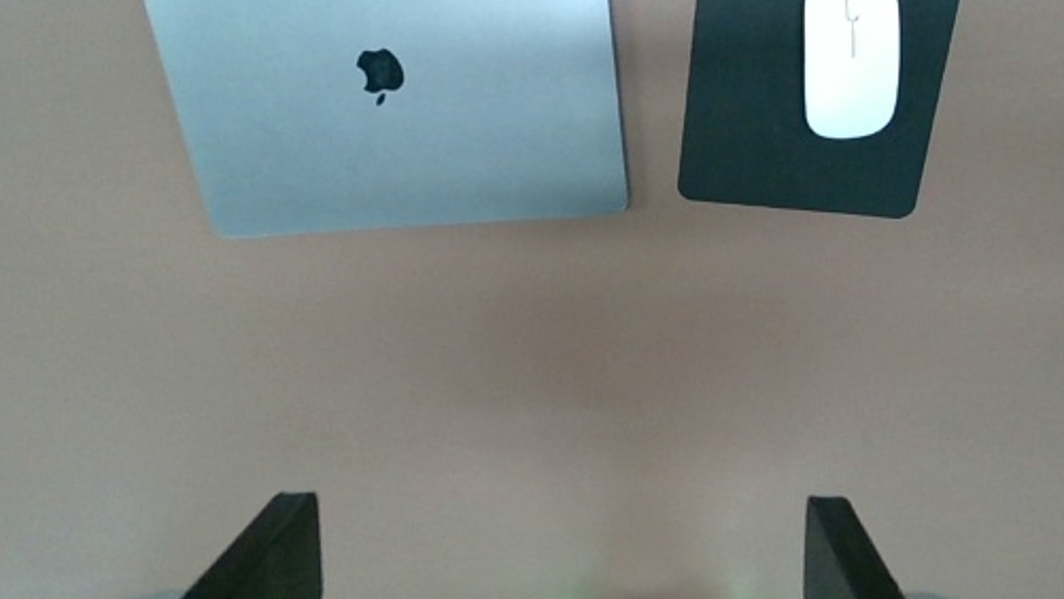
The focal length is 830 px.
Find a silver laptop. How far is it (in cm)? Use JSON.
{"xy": [389, 66], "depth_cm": 53.8}
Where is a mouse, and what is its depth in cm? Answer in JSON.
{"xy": [852, 24], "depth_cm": 49.7}
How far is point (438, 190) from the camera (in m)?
0.570
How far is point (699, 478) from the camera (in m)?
0.659
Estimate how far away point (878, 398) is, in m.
0.620
